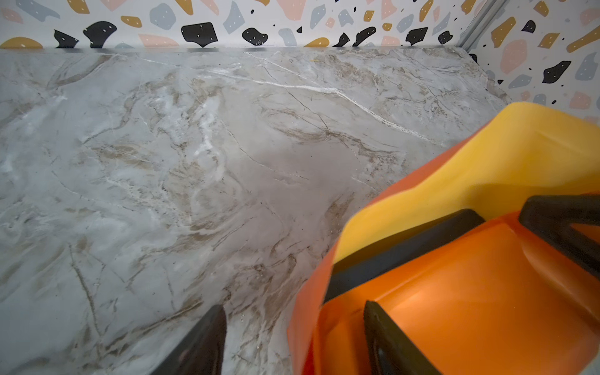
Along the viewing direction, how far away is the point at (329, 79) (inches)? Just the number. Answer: 15.2
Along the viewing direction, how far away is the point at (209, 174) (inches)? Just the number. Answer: 10.2
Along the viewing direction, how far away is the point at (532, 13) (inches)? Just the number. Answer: 18.2
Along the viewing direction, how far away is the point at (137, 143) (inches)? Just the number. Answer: 10.3
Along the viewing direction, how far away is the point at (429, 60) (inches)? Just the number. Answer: 18.9
